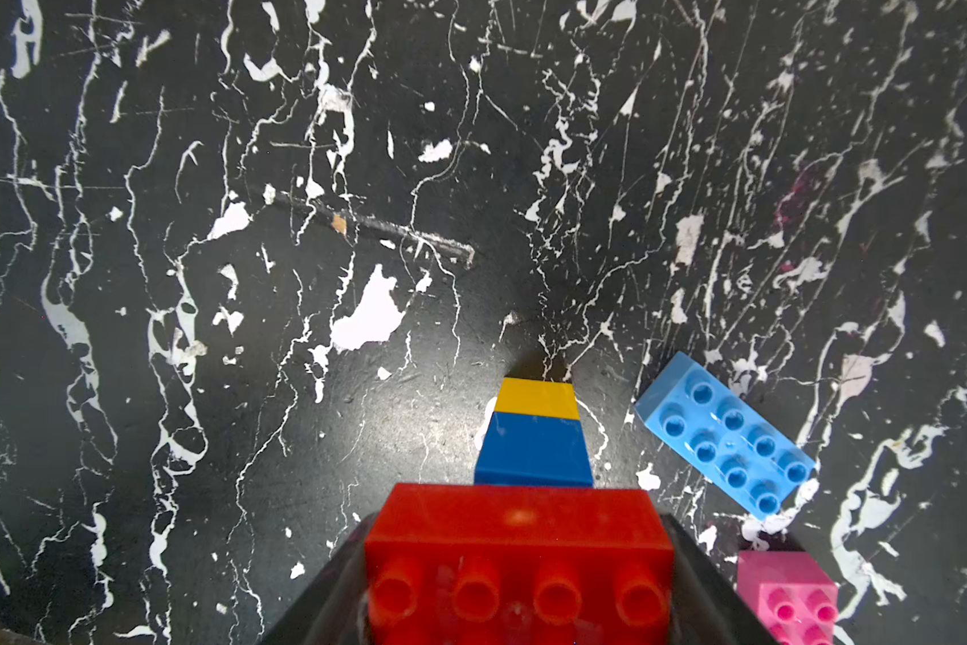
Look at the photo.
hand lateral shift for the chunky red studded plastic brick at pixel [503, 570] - left by 5 mm
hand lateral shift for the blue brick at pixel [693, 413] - right by 67 mm
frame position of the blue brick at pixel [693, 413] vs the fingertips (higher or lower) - higher
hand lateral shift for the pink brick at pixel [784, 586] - right by 110 mm
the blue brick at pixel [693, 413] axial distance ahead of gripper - 58 mm
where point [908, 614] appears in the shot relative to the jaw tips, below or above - below
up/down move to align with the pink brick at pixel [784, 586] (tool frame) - down by 82 mm
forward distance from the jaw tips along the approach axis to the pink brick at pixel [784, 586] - 35 mm
